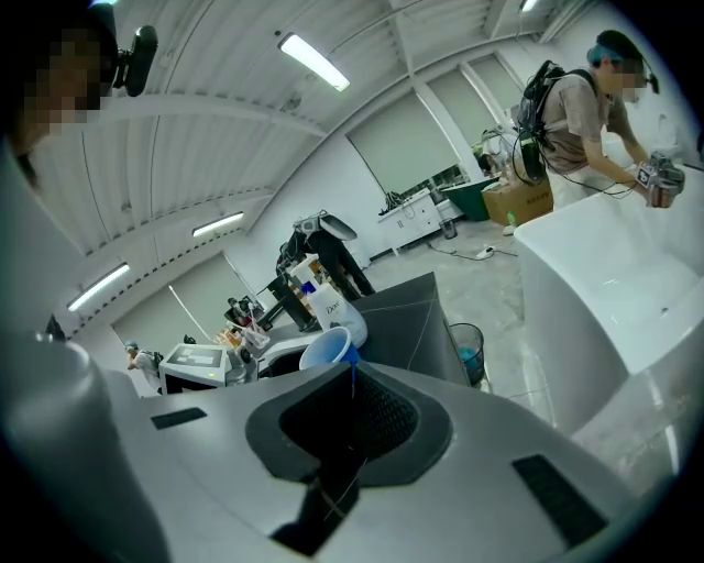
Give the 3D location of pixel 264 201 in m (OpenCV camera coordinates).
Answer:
(-2.298, -2.066, 3.790)

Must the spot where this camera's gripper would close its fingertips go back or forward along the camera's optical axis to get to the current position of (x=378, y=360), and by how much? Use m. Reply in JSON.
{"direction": "forward", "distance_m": 0.125}

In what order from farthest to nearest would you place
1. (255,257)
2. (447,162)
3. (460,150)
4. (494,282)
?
(255,257)
(447,162)
(460,150)
(494,282)

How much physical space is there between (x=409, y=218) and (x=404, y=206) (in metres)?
0.22

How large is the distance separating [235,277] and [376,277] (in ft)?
13.46

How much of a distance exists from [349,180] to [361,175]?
0.27 meters

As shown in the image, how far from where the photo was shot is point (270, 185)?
3.42 metres

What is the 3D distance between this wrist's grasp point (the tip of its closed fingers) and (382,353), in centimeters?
15.3

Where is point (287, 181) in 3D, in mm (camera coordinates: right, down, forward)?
(-1540, -2338, 3435)

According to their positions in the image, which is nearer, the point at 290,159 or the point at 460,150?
the point at 460,150

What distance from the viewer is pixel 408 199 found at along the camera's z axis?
246.5 cm

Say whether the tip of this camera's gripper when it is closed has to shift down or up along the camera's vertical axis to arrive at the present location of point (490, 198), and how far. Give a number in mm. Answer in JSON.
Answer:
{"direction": "up", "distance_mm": 1118}

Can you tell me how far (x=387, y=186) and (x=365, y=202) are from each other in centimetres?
54.9

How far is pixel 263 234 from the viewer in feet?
14.61

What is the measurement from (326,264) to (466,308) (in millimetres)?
1398

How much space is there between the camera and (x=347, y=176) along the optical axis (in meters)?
3.04

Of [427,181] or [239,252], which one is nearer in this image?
[427,181]

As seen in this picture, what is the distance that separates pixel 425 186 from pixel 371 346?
3436 mm

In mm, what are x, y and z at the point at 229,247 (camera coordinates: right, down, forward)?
(-3637, -982, 4197)

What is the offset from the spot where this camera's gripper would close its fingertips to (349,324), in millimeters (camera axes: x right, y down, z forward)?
(1, 18, 160)

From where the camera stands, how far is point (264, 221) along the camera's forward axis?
13.814 feet

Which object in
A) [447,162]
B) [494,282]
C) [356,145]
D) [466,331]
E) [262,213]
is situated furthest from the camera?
[262,213]

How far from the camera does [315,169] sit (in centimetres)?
313.1

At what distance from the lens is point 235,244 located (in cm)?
433.9

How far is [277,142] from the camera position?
2.21 metres

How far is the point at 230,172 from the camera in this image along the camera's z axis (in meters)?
2.10
